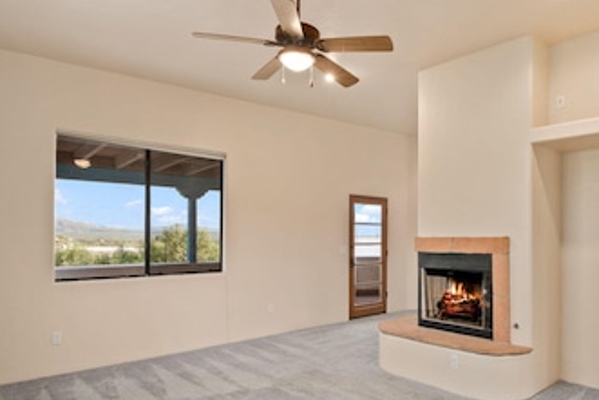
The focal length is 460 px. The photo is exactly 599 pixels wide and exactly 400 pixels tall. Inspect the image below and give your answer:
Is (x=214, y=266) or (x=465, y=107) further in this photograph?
(x=214, y=266)

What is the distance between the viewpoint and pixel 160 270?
5.84 meters

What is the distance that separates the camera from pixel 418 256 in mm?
4849

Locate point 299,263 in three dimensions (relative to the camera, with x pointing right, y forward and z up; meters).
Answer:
(0.05, 6.82, -0.94)

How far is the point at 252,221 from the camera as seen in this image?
6425mm

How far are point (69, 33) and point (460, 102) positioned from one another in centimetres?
368

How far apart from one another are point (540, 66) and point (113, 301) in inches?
197

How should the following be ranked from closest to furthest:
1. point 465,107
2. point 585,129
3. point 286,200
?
1. point 585,129
2. point 465,107
3. point 286,200

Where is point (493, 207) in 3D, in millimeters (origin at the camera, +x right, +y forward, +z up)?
(1850, 4166, -69)

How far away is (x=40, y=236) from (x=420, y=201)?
3924mm

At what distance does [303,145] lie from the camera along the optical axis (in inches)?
274

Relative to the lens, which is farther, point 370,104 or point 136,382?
point 370,104

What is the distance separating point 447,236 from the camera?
15.0 ft

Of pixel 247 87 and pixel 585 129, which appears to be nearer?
pixel 585 129

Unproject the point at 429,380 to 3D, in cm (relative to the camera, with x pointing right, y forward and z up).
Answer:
(125, 417, -170)

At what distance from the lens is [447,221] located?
4567 millimetres

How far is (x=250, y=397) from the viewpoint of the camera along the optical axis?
160 inches

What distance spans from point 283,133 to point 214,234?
68.6 inches

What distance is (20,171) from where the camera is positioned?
501 cm

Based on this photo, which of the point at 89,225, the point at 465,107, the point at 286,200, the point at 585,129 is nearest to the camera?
the point at 585,129

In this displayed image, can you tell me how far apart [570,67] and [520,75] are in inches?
18.7

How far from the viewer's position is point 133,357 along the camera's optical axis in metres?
5.42

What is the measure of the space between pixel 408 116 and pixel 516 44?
2.92 metres
